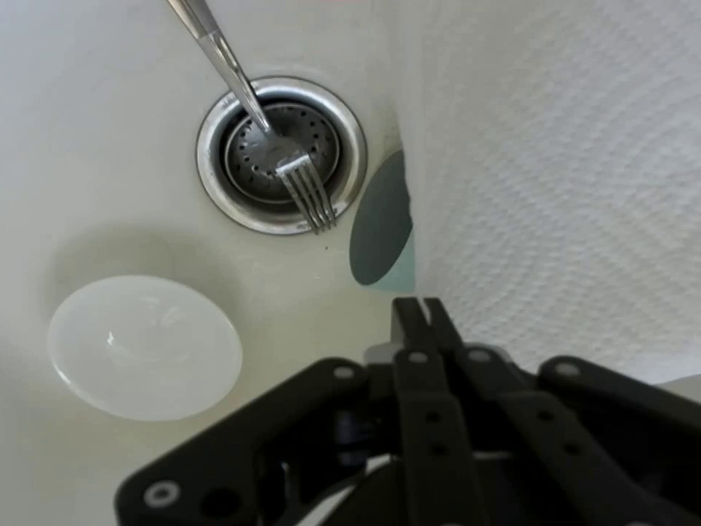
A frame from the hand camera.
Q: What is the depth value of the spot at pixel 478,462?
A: 9.3cm
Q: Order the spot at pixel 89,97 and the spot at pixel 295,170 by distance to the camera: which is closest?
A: the spot at pixel 89,97
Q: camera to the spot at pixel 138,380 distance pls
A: 40.6cm
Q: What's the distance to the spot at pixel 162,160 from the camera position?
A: 34.5cm
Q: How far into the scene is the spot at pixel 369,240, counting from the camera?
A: 34.1cm
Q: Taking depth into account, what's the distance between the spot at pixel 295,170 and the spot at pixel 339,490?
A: 27.6cm
